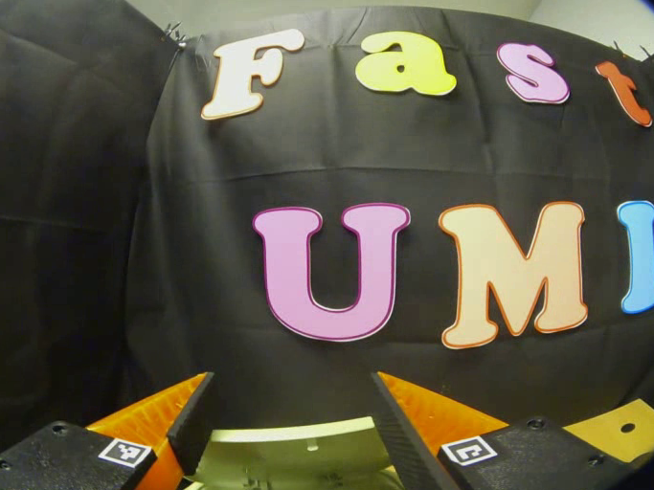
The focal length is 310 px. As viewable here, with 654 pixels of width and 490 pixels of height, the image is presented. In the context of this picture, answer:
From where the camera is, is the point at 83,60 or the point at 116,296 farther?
the point at 116,296

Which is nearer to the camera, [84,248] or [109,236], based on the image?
[84,248]

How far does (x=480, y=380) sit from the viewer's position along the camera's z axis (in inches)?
20.10

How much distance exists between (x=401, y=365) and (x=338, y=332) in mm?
148

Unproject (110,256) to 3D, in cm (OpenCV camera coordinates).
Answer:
(-46.1, 3.0, 53.6)

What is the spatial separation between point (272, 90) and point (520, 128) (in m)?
0.56

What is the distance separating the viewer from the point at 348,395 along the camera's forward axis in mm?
567

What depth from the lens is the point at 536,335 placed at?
48.8 centimetres

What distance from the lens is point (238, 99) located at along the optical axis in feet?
2.03

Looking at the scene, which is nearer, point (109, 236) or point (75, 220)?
point (75, 220)

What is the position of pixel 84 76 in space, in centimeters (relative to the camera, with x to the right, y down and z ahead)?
(-47.2, -39.0, 37.3)

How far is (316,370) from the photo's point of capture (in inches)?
22.85

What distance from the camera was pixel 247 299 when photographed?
2.002 ft

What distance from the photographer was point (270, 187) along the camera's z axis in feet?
1.97

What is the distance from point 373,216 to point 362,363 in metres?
0.32

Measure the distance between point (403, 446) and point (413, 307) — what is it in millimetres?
487

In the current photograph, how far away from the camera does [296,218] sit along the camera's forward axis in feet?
1.93

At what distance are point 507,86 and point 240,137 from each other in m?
0.63

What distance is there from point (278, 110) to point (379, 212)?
336 millimetres

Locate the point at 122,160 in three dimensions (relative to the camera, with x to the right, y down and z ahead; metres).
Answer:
(-0.451, -0.217, 0.546)

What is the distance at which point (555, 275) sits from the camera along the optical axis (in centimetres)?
48.1
